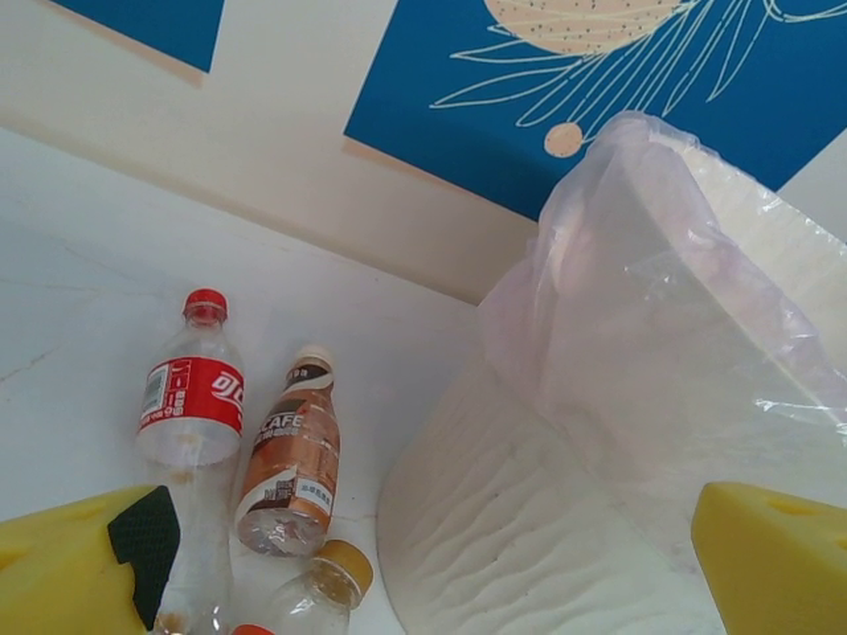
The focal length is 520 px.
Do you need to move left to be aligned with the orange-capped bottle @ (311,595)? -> Yes
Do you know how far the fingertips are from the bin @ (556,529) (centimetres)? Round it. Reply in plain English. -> Distance from the claw tips to the bin @ (556,529) is estimated at 14 cm.
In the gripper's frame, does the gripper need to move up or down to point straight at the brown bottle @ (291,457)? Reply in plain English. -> For pointing at the brown bottle @ (291,457), the required vertical shift in the end effector's frame is down.
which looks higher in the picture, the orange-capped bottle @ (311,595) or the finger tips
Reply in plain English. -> The finger tips are higher in the picture.
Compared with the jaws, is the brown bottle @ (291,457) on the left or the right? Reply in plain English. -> From the hand's current position, the brown bottle @ (291,457) is to the left.
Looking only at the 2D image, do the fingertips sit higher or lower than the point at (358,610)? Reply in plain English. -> In the 2D image, the fingertips appear higher than the point at (358,610).
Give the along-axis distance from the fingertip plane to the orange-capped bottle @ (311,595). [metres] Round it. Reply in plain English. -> Looking down the gripper's axis, the fingertips are behind the orange-capped bottle @ (311,595) by 0.14 m.
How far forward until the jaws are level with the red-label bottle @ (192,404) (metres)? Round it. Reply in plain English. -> The gripper's remaining advance to be level with the red-label bottle @ (192,404) is 0.19 m.
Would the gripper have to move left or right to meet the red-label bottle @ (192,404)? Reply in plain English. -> With the gripper as reference, the red-label bottle @ (192,404) sits to the left.
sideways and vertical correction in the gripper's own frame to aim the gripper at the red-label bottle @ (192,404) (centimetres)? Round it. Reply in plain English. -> In the end effector's frame, pointing the fingers straight at the red-label bottle @ (192,404) calls for a shift of 14 cm left and 11 cm down.
